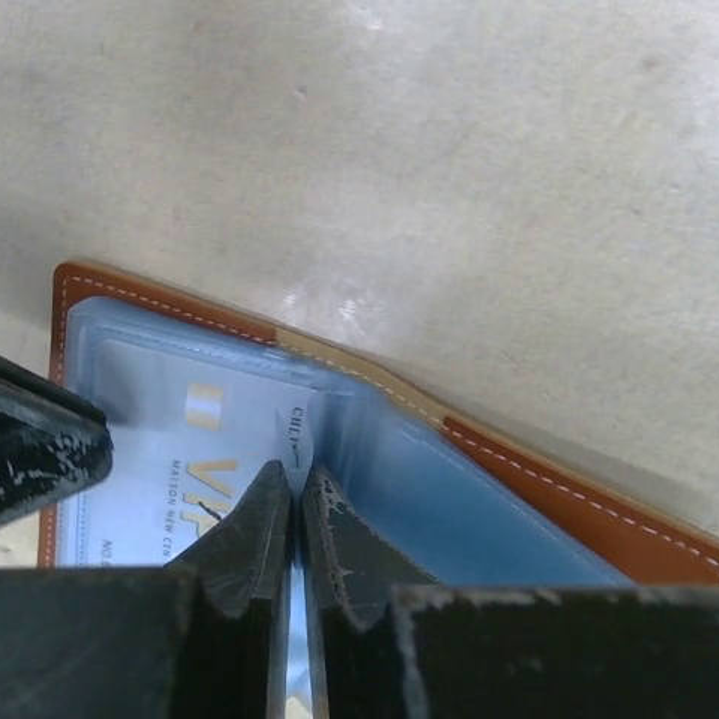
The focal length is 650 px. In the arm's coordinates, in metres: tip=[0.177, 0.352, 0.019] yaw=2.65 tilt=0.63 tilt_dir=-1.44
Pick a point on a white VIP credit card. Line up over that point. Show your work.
White VIP credit card: at (208, 420)
Spot straight below the gripper: (315, 465)
Offset right in the image ≈ -0.021 m
Offset up in the image ≈ 0.014 m
Image right, in the arm's axes = (cos(yaw), sin(yaw)) = (cos(2.65), sin(2.65)) = (-0.882, 0.472)
Image up, in the arm's axes = (-sin(yaw), cos(yaw)) = (-0.472, -0.882)
Move = offset right · image right + offset up · image up = -0.021 · (-0.882, 0.472) + 0.014 · (-0.472, -0.882) = (0.012, -0.022) m
Target = tip + move = (0.177, 0.352) + (0.012, -0.022) = (0.189, 0.330) m
Length of the move = √(0.012² + (-0.022)²) = 0.025 m
Already lined up (within 0.02 m)? 0.025 ≥ 0.02, so no
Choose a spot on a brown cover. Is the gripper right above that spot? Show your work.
Brown cover: at (662, 553)
Spot straight below the gripper: (315, 465)
Offset right in the image ≈ 0.075 m
Offset up in the image ≈ -0.004 m
Image right, in the arm's axes = (cos(yaw), sin(yaw)) = (cos(2.65), sin(2.65)) = (-0.882, 0.472)
Image up, in the arm's axes = (-sin(yaw), cos(yaw)) = (-0.472, -0.882)
Move = offset right · image right + offset up · image up = 0.075 · (-0.882, 0.472) + (-0.004) · (-0.472, -0.882) = (-0.064, 0.039) m
Target = tip + move = (0.177, 0.352) + (-0.064, 0.039) = (0.113, 0.391) m
Length of the move = √((-0.064)² + 0.039²) = 0.075 m
Lined up (within 0.02 m)? 0.075 ≥ 0.02, so no
